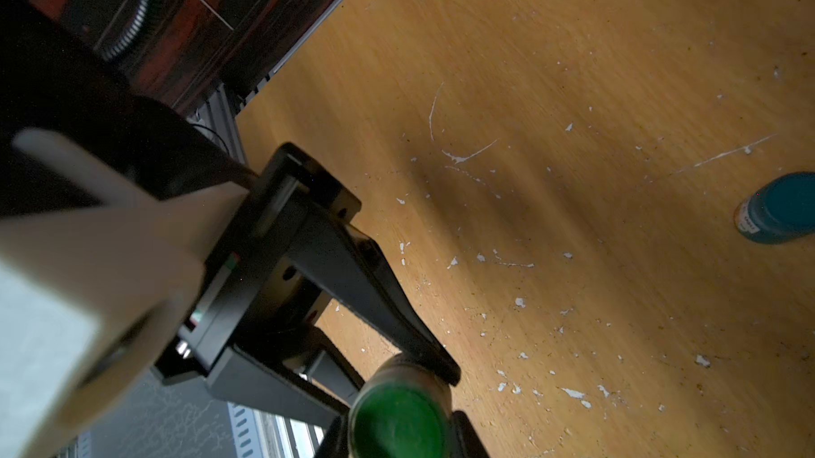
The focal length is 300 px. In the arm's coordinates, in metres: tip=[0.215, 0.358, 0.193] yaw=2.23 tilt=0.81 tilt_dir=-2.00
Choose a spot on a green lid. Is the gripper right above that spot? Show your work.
Green lid: pixel (400, 453)
Where the gripper would land: (391, 431)
Offset right in the image ≈ 0.005 m
Offset up in the image ≈ -0.003 m
Image right, in the arm's axes = (cos(yaw), sin(yaw)) = (cos(2.23), sin(2.23)) = (-0.612, 0.790)
Image up, in the arm's axes = (-sin(yaw), cos(yaw)) = (-0.790, -0.612)
Move = offset right * image right + offset up * image up = 0.005 * (-0.612, 0.790) + (-0.003) * (-0.790, -0.612) = (-0.001, 0.006) m
New position = tip + move = (0.215, 0.358) + (-0.001, 0.006) = (0.214, 0.364) m
Distance to move = sqrt((-0.001)^2 + 0.006^2) = 0.006 m
Lined up (within 0.02 m)? 0.006 < 0.02, so yes
